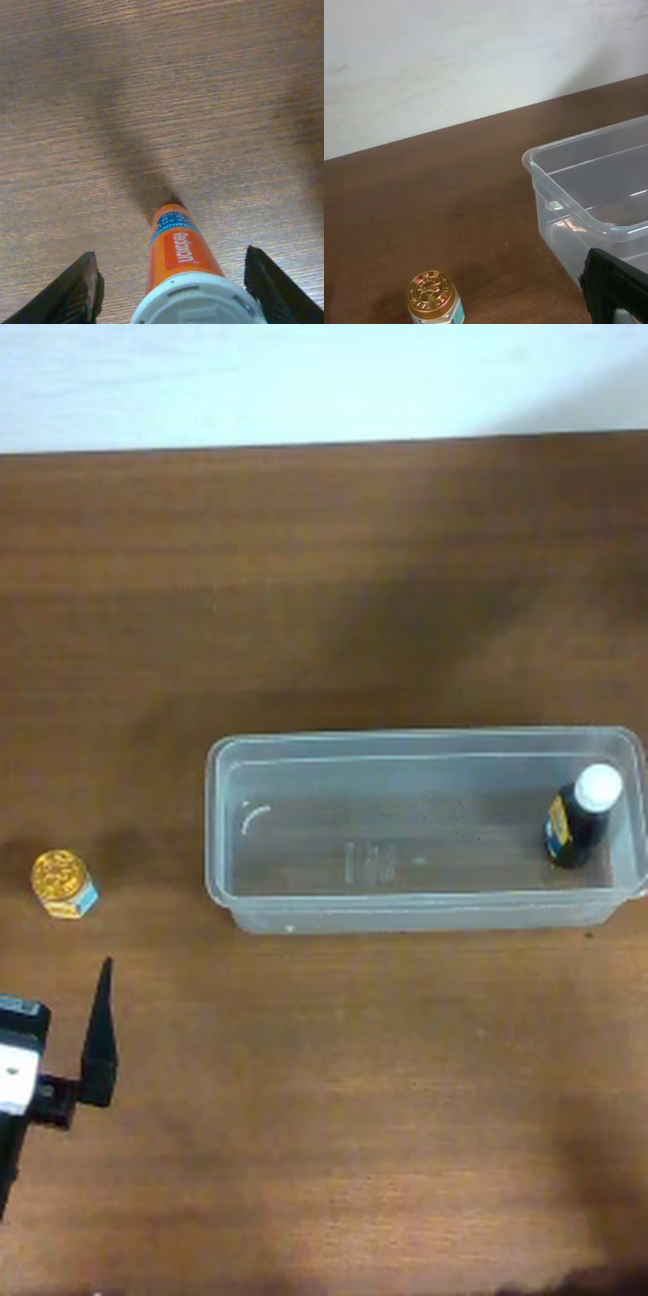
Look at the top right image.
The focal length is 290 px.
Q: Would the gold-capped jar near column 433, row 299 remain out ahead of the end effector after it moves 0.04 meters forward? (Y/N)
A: Y
